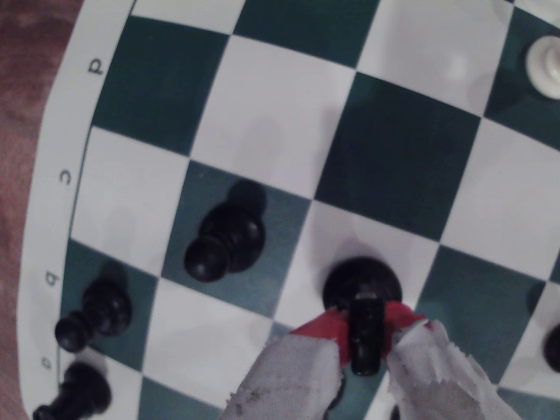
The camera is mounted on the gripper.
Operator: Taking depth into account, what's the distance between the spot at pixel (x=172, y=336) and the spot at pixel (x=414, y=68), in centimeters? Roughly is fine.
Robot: 11 cm
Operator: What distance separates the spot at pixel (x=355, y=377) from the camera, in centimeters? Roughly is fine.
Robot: 13 cm
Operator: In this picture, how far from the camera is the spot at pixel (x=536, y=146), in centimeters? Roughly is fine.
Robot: 12 cm
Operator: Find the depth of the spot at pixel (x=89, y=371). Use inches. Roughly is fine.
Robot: 6 in
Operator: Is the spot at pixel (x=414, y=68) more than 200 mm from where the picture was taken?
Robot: No
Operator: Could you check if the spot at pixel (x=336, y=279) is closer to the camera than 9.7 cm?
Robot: No
